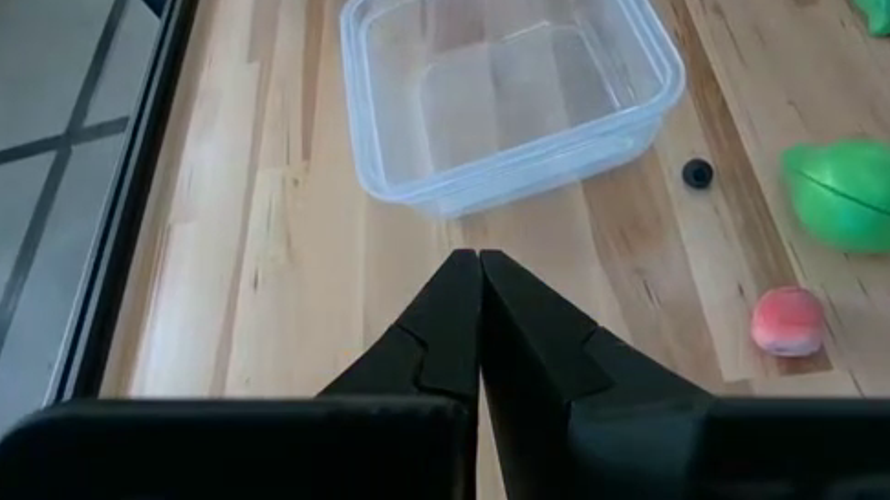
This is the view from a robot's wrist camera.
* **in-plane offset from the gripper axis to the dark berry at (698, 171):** right by 127 mm, then down by 46 mm
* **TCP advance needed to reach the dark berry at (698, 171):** 194 mm
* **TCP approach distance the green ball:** 130 mm
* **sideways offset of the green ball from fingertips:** right by 164 mm
